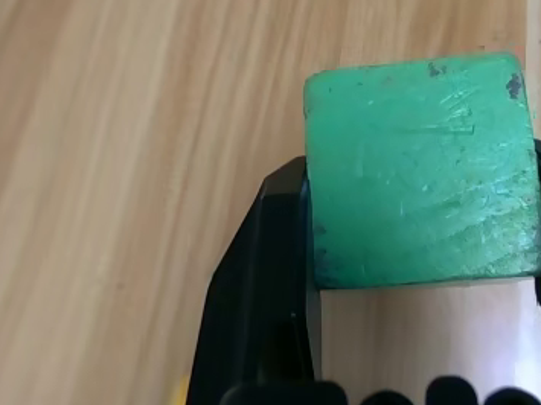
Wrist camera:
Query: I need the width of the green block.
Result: I'd say 4.2 centimetres.
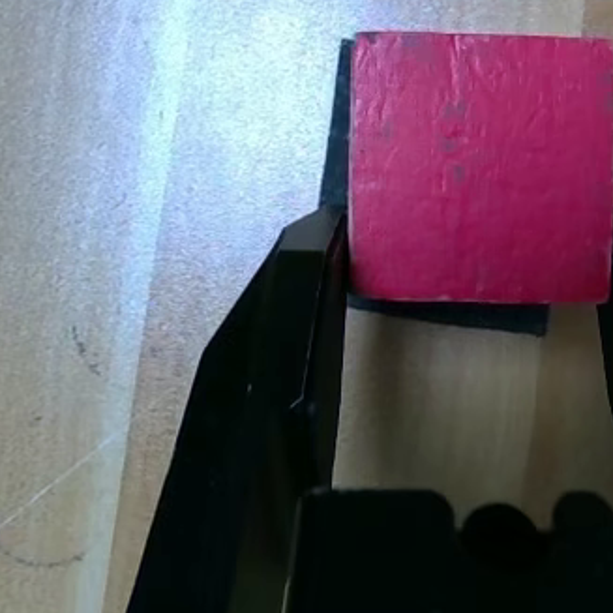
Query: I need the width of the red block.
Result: I'd say 4.1 centimetres.
